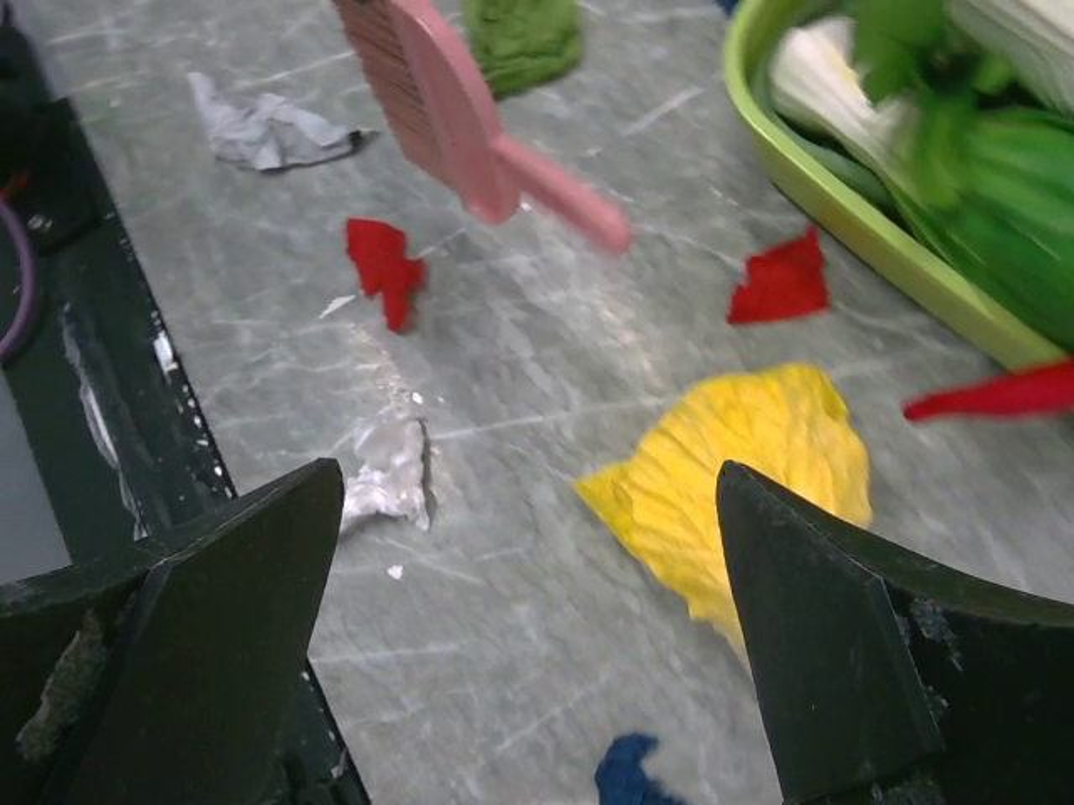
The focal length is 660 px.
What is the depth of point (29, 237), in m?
0.475
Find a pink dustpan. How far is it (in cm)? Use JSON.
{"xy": [427, 83], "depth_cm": 28.5}
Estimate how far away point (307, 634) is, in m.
0.129
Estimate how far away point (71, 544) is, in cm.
43.1
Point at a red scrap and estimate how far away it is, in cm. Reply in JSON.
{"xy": [390, 275], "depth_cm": 43.0}
